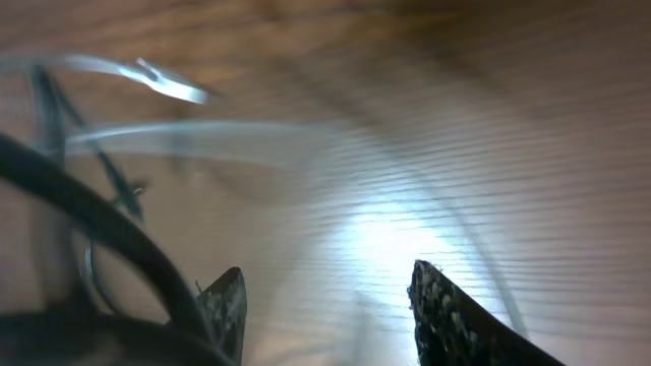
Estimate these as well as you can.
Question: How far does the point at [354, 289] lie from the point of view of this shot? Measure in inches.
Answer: 8.0

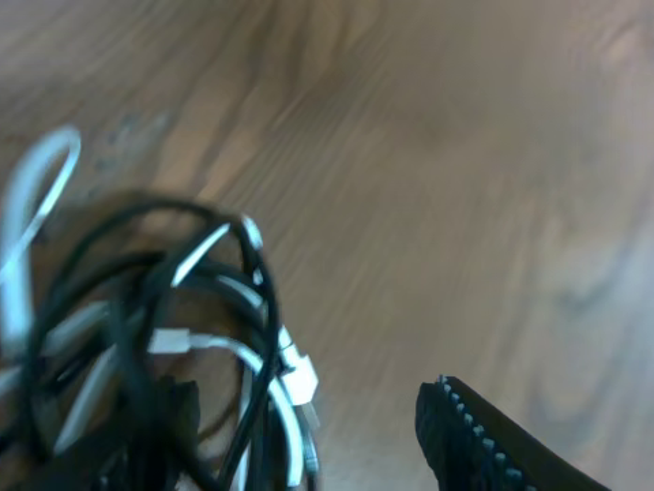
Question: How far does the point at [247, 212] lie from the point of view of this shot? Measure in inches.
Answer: 8.2

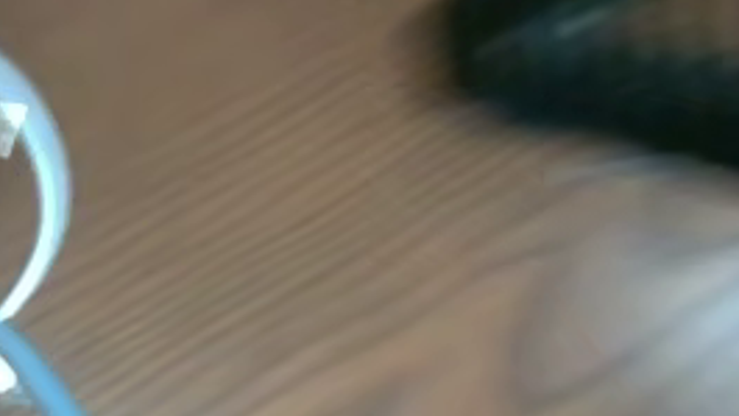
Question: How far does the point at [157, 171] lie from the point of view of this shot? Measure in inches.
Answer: 9.9

